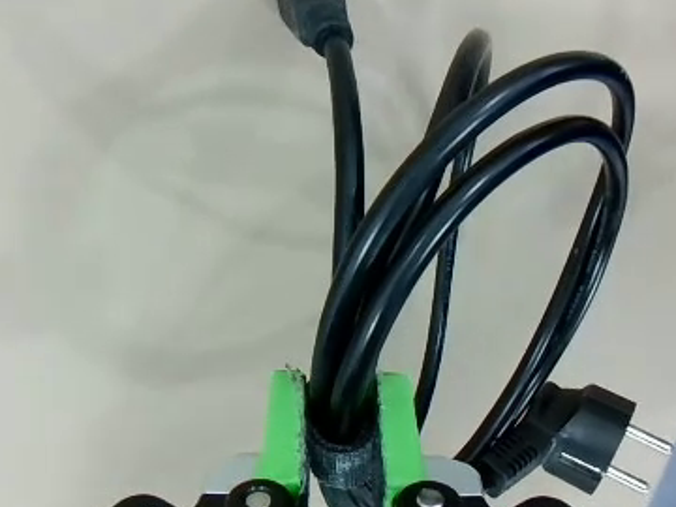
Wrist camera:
* **closer to camera (point 222,346 vs point 74,179):** point 74,179
* **point 641,414 z-depth (mm):** 350
* **depth to point 106,402 (mm):** 288
* **nearer item, point 571,34 vs point 66,462:** point 571,34
* **point 220,145 depth (mm):** 244
